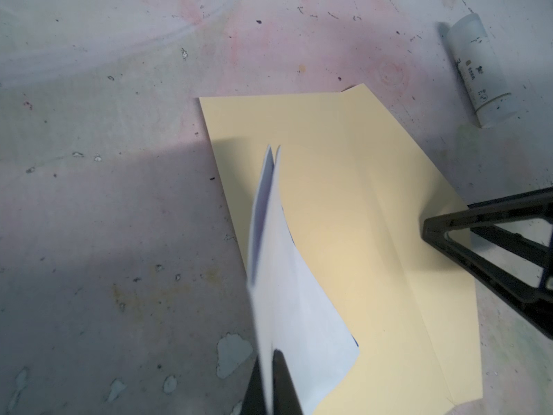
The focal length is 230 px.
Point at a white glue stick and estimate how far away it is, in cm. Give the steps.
Position in the image: (495, 105)
Opposite edges: (459, 20), (501, 121)
Size in the image = √((501 − 459)² + (121 − 20)²) = 109 px
True size ≈ 10.0 cm
Depth = focal length × true size / size in the image = 230 × 10.0 / 109 = 21.1 cm
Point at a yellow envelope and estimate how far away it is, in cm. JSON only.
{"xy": [361, 183], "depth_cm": 17.0}
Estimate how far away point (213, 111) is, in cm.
15.0
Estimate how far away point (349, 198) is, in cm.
16.4
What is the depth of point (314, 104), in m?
0.17
